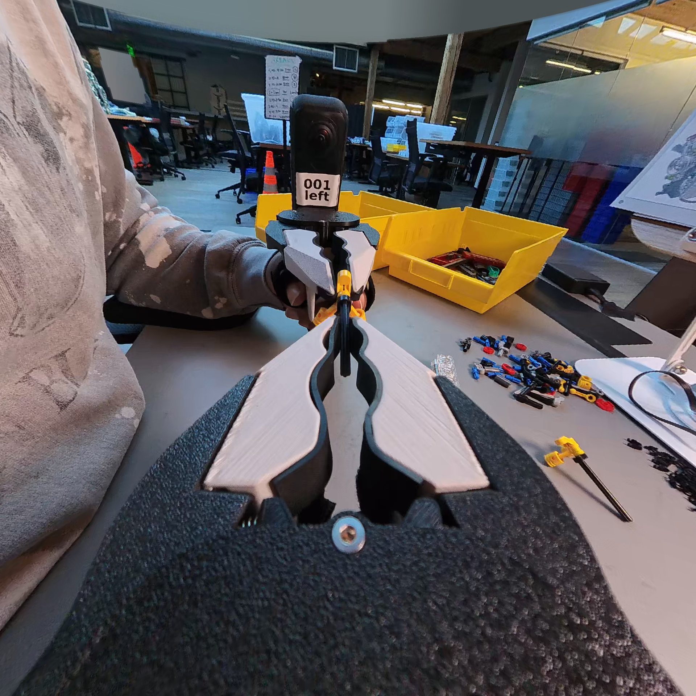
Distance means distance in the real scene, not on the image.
Checking: how far is pixel (x=504, y=481) from pixel (x=83, y=354)?
26.1 cm.

What distance separates pixel (x=83, y=354) from the camera?
20.4 cm.

Can you tell me which is farther away, pixel (x=657, y=278) or pixel (x=504, y=481)?
Pixel (x=657, y=278).

pixel (x=115, y=271) further than 20 cm from cam
Yes.

How far away from the viewer does pixel (x=433, y=151) sit?
364.9 cm.

How far does the camera sit from pixel (x=519, y=604)?
4.4 cm.

